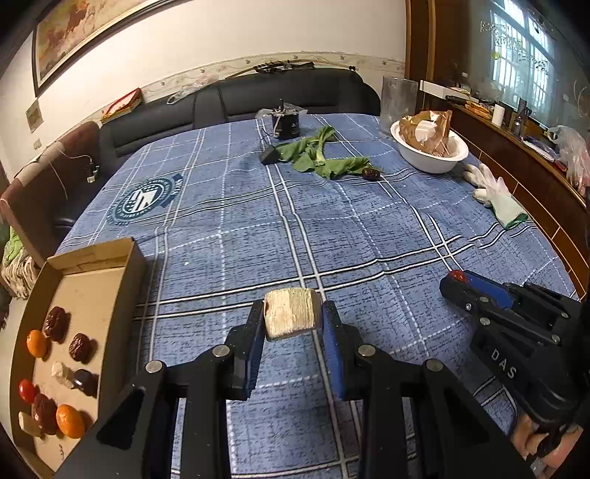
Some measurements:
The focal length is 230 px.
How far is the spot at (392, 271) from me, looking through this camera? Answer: 202 mm
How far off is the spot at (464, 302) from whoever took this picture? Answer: 123 mm
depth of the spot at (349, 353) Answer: 78 mm
